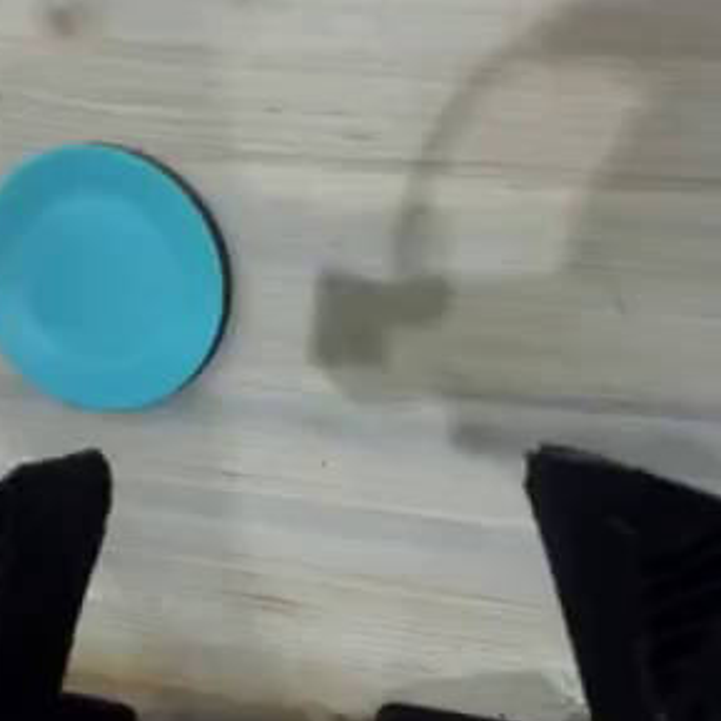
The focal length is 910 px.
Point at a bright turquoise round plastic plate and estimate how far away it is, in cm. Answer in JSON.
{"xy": [98, 250], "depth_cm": 39.2}
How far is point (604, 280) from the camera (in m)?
0.356
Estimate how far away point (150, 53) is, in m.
0.367
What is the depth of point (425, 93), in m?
0.349
